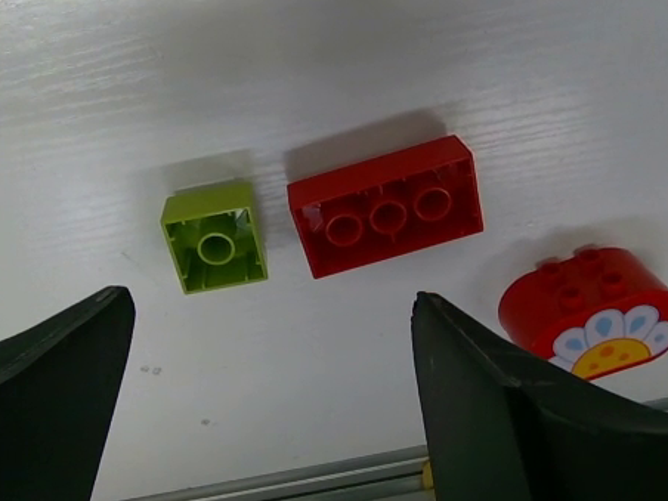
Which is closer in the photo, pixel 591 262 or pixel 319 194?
pixel 319 194

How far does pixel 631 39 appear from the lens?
0.675ft

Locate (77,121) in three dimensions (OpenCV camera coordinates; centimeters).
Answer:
(-8.9, -4.5, 19.4)

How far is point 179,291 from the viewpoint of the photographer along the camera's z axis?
23.6 cm

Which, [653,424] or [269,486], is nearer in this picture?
[653,424]

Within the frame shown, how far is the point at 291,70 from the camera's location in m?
0.20

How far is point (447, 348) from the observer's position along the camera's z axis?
115 mm

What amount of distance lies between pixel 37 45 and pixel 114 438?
0.18 meters

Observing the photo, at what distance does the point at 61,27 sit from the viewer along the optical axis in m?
0.18

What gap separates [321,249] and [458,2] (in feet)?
0.31

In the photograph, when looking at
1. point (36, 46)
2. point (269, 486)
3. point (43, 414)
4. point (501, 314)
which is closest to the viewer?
point (43, 414)

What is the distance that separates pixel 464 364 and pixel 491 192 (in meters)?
0.14

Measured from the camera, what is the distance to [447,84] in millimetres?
205

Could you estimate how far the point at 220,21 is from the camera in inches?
7.24

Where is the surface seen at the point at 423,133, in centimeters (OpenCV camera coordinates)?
(3.2, -4.3, 21.4)

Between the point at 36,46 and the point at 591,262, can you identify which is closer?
the point at 36,46

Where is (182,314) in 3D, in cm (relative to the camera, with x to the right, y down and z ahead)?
(-6.4, 2.7, 24.2)

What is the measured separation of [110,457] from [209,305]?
0.350 feet

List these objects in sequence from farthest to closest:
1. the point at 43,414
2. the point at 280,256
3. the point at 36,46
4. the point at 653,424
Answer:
the point at 280,256 → the point at 36,46 → the point at 43,414 → the point at 653,424

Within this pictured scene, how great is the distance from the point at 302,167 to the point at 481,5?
8.1 centimetres

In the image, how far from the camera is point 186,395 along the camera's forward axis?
0.27 metres

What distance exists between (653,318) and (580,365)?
3.3 centimetres

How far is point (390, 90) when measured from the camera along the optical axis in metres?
0.20
